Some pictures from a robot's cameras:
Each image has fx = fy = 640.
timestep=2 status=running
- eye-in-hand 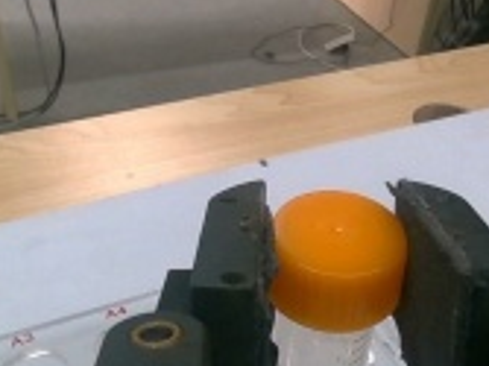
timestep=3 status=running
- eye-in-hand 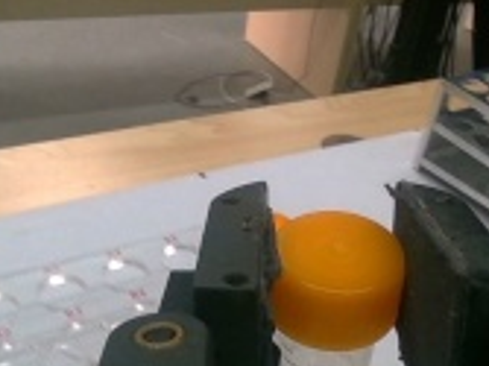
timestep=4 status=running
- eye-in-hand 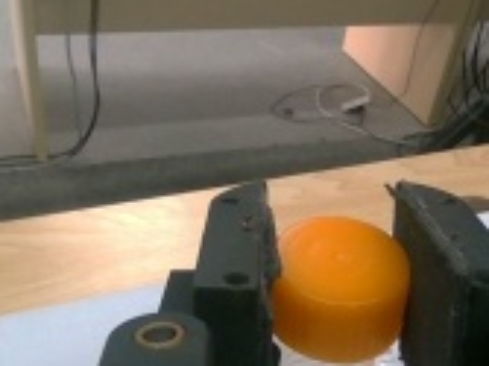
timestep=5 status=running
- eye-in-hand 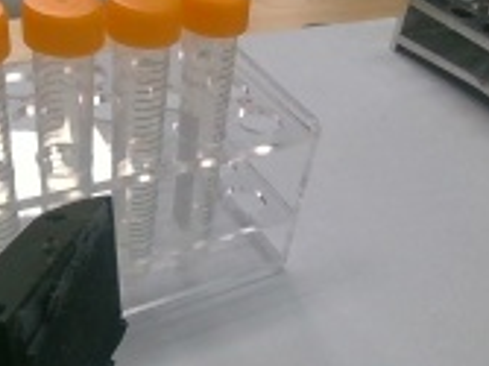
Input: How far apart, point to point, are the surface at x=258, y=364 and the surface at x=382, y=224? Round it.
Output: I'd say 11 cm.
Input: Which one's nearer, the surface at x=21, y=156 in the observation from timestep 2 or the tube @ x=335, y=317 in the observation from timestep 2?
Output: Going with the tube @ x=335, y=317 in the observation from timestep 2.
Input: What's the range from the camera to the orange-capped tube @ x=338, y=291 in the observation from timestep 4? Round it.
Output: That's 10 cm.
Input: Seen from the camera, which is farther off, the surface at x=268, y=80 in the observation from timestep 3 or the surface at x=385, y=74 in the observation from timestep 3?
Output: The farther one is the surface at x=268, y=80 in the observation from timestep 3.
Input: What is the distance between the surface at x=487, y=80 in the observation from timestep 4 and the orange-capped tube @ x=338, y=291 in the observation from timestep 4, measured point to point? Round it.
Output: About 191 cm, straight-line.
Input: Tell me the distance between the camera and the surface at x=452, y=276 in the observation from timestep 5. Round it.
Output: About 29 cm from the camera.
